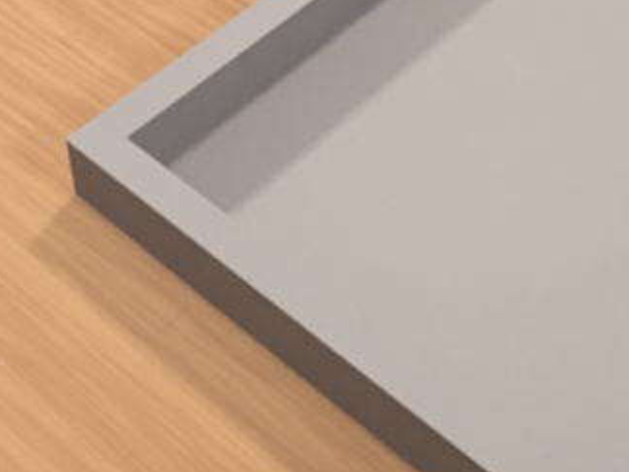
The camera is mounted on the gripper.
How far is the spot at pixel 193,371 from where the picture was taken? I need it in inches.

8.3

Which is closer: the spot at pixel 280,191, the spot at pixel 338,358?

spot at pixel 338,358

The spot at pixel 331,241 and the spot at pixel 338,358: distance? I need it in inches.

1.3

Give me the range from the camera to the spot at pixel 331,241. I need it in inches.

8.9

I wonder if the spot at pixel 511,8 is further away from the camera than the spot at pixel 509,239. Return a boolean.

True

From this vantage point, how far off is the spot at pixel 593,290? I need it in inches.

8.7

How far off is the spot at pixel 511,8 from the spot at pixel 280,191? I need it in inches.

2.9

